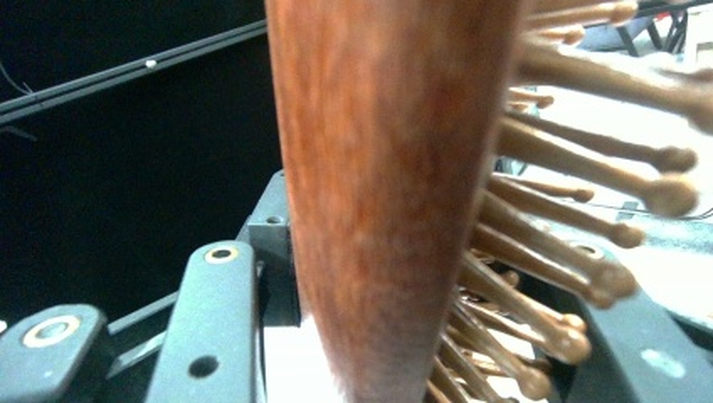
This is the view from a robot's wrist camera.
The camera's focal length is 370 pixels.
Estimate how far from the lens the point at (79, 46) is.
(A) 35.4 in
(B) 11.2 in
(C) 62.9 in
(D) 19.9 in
(A) 35.4 in
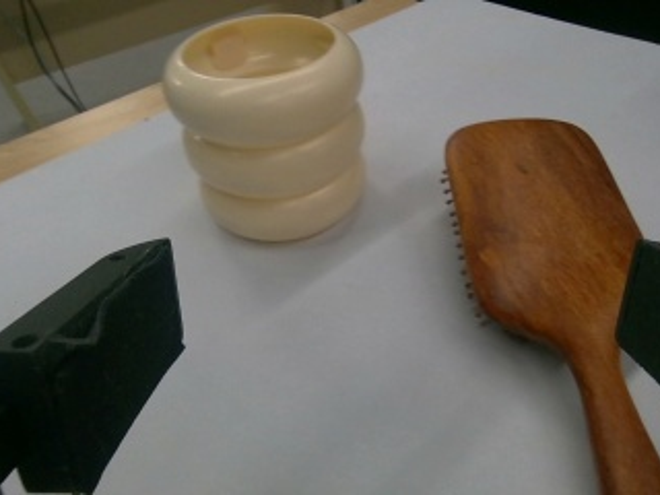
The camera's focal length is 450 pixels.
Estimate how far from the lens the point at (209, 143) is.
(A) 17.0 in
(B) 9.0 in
(B) 9.0 in
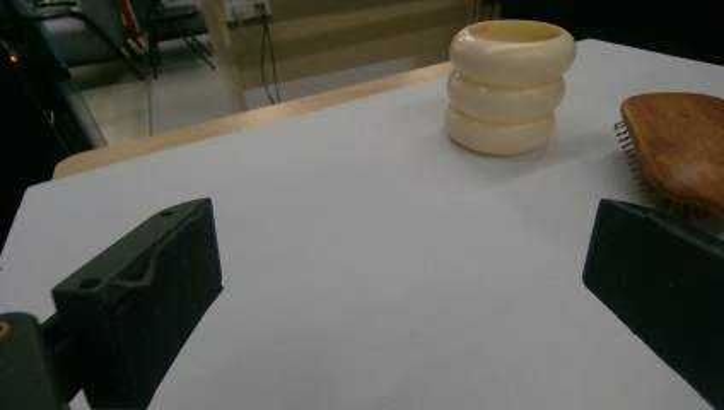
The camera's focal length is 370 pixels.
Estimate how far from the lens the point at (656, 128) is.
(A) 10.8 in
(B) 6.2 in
(A) 10.8 in
